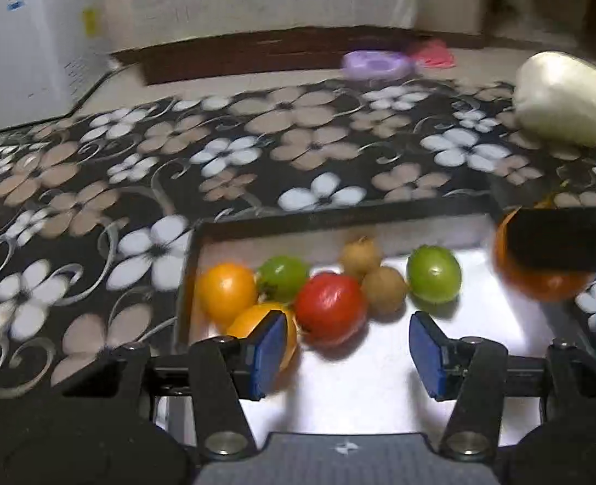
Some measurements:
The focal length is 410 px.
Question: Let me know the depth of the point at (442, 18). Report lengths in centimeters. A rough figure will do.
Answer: 181 cm

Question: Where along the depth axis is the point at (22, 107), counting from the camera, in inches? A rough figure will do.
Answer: 56 in

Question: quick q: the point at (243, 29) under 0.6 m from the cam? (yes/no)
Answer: no

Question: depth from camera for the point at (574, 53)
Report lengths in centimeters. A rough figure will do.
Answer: 201 cm

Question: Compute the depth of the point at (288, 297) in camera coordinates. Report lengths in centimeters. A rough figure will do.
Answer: 21 cm

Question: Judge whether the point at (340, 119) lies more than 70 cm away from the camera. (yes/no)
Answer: no

